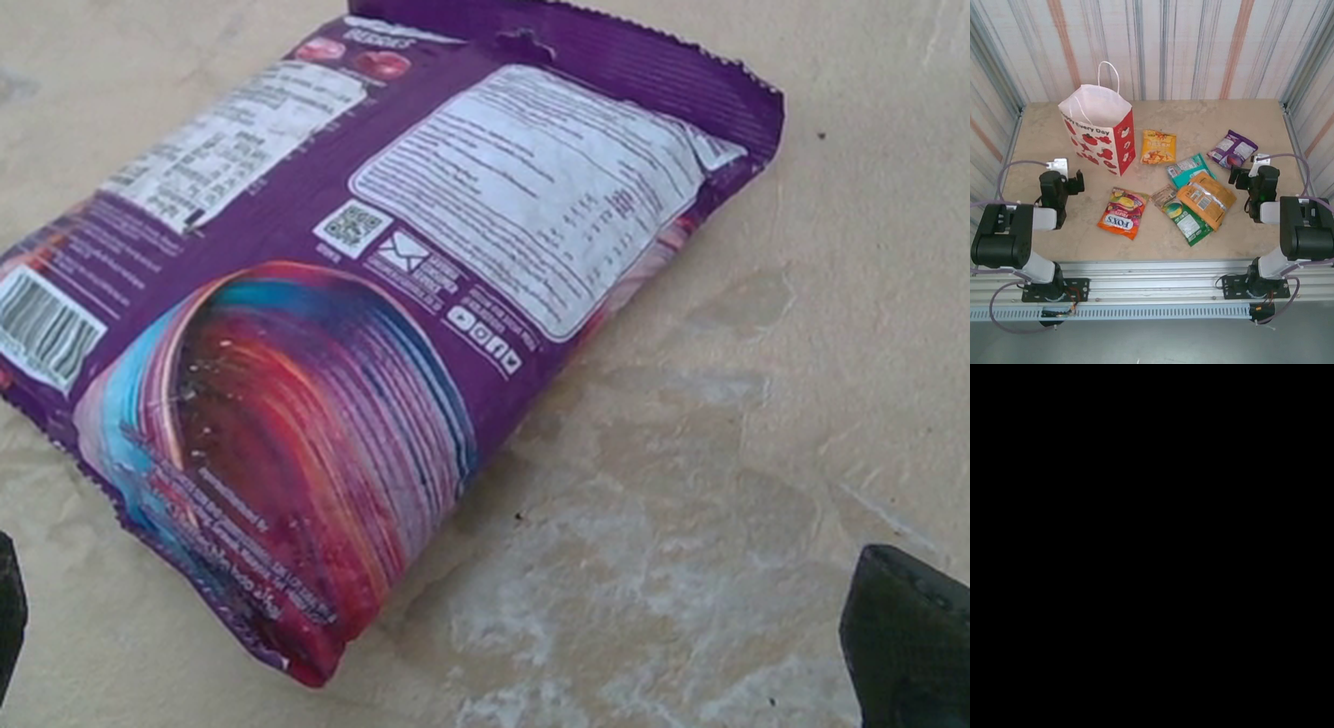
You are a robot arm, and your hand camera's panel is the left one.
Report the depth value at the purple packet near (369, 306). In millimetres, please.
about 160 mm
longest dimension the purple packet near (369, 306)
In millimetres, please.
about 155 mm
